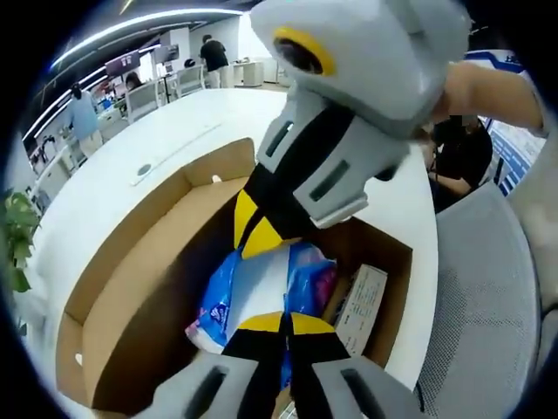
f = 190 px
Would pixel (434, 251) be more than 10 centimetres from the camera in this shot?
1. Yes 2. No
Answer: 1.
Would pixel (346, 248) be more than 21 centimetres from the camera in this shot?
1. Yes 2. No
Answer: 2.
Would pixel (343, 311) be more than 6.6 centimetres from the camera in this shot?
1. Yes 2. No
Answer: 1.
